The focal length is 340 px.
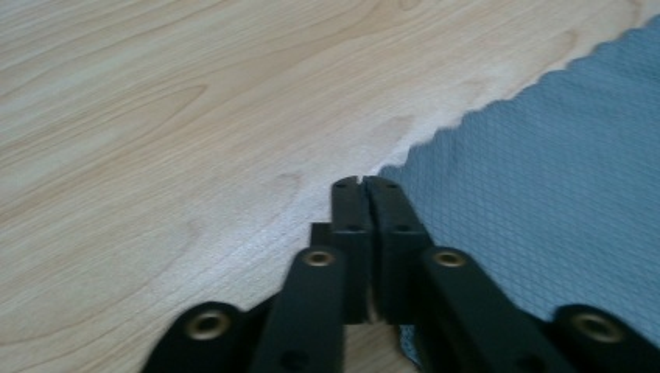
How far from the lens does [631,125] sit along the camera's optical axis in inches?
4.97

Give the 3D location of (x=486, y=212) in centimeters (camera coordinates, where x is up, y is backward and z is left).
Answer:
(-0.9, -11.9, -5.5)

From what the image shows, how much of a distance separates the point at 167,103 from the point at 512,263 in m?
0.155

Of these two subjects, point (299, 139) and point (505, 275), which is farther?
point (299, 139)

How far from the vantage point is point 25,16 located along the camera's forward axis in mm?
187

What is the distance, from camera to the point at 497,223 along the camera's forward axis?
0.117 meters

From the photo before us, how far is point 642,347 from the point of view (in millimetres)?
52

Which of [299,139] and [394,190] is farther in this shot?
[299,139]

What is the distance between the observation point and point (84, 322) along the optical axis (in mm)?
118

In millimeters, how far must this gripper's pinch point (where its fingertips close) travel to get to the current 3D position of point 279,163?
40

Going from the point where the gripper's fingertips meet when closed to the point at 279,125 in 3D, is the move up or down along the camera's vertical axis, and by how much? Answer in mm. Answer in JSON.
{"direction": "up", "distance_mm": 33}

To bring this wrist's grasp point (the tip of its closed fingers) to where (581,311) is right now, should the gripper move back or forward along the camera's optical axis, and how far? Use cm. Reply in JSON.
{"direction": "back", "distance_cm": 5.5}

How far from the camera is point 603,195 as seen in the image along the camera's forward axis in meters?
0.117

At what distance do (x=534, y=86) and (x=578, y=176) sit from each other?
0.041 m

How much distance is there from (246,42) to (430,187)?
0.364 ft

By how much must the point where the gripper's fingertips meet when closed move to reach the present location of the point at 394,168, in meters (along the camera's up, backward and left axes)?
(0.014, -0.016, -0.015)

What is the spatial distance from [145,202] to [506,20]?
175 millimetres

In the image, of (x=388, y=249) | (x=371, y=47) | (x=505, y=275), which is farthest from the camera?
(x=371, y=47)

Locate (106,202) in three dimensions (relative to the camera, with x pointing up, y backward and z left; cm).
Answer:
(-0.6, -13.6, 9.1)

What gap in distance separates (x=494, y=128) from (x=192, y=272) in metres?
0.126

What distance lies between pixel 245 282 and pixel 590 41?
0.172 m

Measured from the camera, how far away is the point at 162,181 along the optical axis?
0.137m

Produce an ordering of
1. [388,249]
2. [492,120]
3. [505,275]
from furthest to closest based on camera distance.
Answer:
[492,120] > [505,275] > [388,249]

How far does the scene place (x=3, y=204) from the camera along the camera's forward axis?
0.461 feet

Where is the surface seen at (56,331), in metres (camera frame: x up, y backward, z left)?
(-0.051, -0.118, 0.096)

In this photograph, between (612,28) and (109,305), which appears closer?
(109,305)

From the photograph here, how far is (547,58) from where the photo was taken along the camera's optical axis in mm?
142
